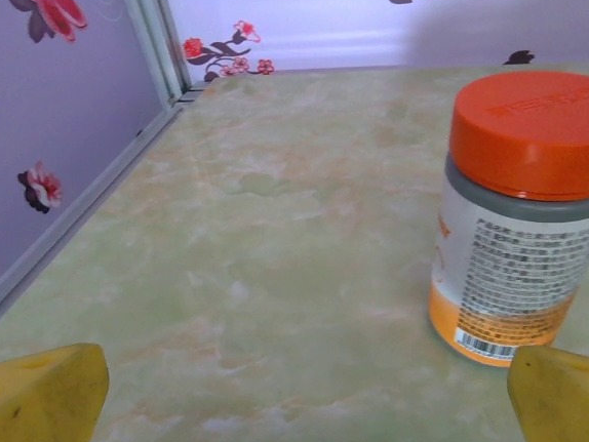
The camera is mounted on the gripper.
For this image, is the camera closer to the surface at column 257, row 34 or not, when compared with the surface at column 162, row 418?
No.

From the camera's viewpoint, is the surface at column 520, row 283 closer in than the surface at column 456, row 37?
Yes.

Work out how far the surface at column 50, row 205 is from the camera's viewpoint. Give it in m. Answer in a sentence.
The distance between the lens and the surface at column 50, row 205 is 0.363 meters.

Please determine how far apart the surface at column 520, row 283 and the surface at column 456, row 37 are. Give it in m. Answer in a sentence.
The surface at column 456, row 37 lies at a distance from the surface at column 520, row 283 of about 0.375 meters.

Next: the surface at column 57, row 202 or the surface at column 145, row 340, which is closer to the camera? Answer in a sentence.
Between the surface at column 57, row 202 and the surface at column 145, row 340, the lens is nearest to the surface at column 145, row 340.

Based on this photo, what's the distance between the surface at column 257, row 34 and the surface at column 145, row 340? Give it in m. Answer in a sentence.
The estimated distance from the surface at column 145, row 340 to the surface at column 257, row 34 is 0.386 meters.

